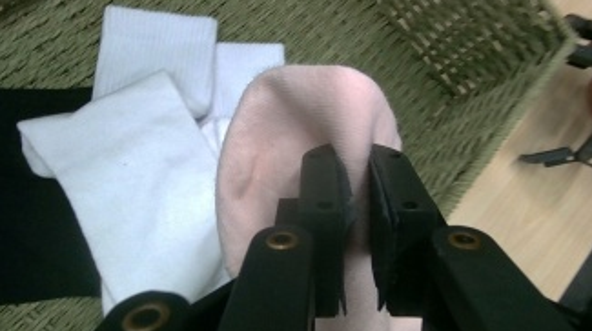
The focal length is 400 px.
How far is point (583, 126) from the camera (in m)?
0.393
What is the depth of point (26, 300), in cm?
21.3
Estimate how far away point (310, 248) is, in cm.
6.9
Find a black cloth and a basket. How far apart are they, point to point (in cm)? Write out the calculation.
Black cloth: pixel (8, 255), depth ≈ 20.7 cm
Basket: pixel (450, 30), depth ≈ 29.0 cm
Gap in the image plane ≈ 29.9 cm
Depth gap = 29.0 - 20.7 = 8.3 cm
Distance = √(gap in the image plane² + depth gap²) = √(29.9² + 8.3²) = 31.0 cm
